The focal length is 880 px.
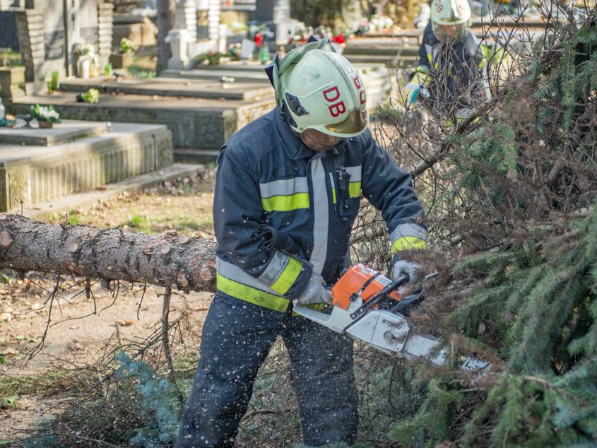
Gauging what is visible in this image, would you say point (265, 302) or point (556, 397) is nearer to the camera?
point (556, 397)

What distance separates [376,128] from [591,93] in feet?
4.51

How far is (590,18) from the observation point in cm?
330

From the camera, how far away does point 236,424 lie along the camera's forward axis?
3.43 m

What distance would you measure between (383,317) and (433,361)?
0.23 metres

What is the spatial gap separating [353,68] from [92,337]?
124 inches

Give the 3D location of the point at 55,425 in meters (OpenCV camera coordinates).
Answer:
(-1.18, 0.98, 4.35)

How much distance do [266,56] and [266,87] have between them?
2562mm

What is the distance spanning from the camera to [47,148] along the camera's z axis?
27.9 feet

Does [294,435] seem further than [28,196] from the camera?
No

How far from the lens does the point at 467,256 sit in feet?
9.32

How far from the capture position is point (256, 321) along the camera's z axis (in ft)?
11.0

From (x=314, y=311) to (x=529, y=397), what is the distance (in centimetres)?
103

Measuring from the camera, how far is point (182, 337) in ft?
15.8

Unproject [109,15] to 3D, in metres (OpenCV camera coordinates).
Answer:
(-3.13, -3.46, 14.74)

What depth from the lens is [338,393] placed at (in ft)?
11.2

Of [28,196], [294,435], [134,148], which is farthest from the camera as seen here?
[134,148]

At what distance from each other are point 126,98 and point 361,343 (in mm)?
8164

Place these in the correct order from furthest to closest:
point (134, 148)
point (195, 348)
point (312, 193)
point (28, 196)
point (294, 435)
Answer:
point (134, 148)
point (28, 196)
point (195, 348)
point (294, 435)
point (312, 193)

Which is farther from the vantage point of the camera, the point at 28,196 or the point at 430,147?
the point at 28,196

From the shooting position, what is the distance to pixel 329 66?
320 centimetres

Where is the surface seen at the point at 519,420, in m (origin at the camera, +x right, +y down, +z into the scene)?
(0.59, 0.53, 2.35)

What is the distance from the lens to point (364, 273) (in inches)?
121
